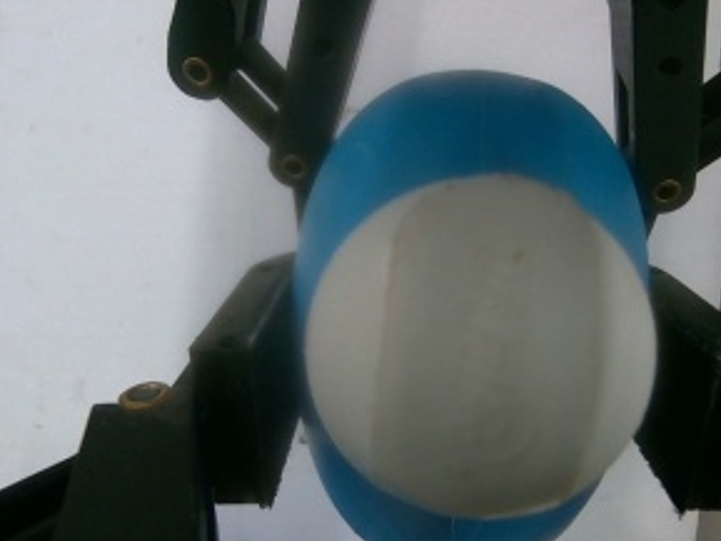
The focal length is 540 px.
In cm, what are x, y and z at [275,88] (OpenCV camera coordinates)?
(-1.5, -3.4, 10.2)

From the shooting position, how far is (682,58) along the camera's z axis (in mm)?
80

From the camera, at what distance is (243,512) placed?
0.361 meters

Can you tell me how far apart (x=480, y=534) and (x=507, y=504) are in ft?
0.067

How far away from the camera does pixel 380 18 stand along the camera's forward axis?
0.341 m

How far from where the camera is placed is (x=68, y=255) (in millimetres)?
370

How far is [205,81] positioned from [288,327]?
45mm

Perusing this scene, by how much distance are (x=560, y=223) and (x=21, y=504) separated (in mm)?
77

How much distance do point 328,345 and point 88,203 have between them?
342 mm

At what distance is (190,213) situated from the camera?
0.359m

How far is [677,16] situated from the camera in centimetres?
7.7

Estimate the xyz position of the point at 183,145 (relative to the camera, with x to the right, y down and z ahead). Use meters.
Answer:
(-0.113, -0.081, 0.359)

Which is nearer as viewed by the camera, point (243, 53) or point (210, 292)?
point (243, 53)

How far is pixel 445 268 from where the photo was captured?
0.074 metres

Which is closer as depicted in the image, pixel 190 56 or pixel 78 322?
pixel 190 56

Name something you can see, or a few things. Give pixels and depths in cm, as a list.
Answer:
- white cap (480, 350): 7.4 cm

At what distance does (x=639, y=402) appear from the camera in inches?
2.49

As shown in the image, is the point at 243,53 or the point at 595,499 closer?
the point at 243,53
